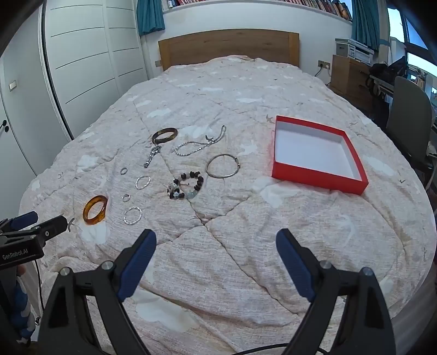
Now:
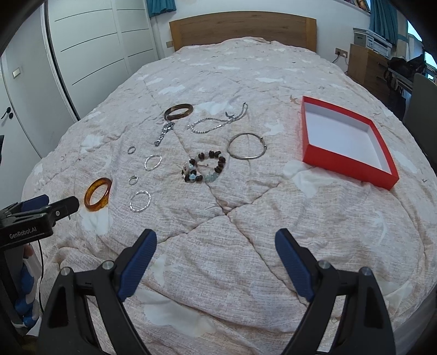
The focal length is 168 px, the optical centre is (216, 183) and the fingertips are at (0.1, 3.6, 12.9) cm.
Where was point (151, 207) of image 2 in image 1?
[142, 220]
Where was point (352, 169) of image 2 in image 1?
[318, 180]
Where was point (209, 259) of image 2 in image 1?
[190, 260]
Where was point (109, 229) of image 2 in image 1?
[107, 239]
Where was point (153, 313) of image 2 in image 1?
[144, 310]
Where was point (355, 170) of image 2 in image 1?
[321, 180]
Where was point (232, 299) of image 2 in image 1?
[209, 292]
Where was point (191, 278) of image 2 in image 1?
[176, 276]
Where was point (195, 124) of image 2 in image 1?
[179, 148]
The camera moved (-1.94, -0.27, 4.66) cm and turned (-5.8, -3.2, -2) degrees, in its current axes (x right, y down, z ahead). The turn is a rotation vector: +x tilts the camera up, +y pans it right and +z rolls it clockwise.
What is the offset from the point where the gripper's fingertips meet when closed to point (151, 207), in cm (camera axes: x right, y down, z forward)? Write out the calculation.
Match in image 1: (142, 220)
Lens distortion: small
Without the rotation = (142, 220) rotated by (5.8, 3.2, 2) degrees = (153, 200)
Parallax in y = 200 - 207 = -7 px, too small to triangulate
Depth by eye ~ 23.4 cm
Right of the camera ~ -9.6 cm
Down from the camera ~ 3.4 cm
Offset = (right, down, depth) - fingertips = (-9.6, 3.4, 23.4) - (0.1, 3.6, 12.9) = (-9.7, -0.2, 10.5) cm
Between the fingers? no
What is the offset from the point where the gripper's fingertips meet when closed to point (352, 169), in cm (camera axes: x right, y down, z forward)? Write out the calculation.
Match in image 1: (318, 180)
Lens distortion: too large to triangulate
Depth by eye ~ 19.3 cm
Right of the camera ~ 20.8 cm
Down from the camera ~ -2.2 cm
Offset = (right, down, depth) - fingertips = (20.8, -2.2, 19.3) - (0.1, 3.6, 12.9) = (20.7, -5.8, 6.4) cm
Between the fingers? no
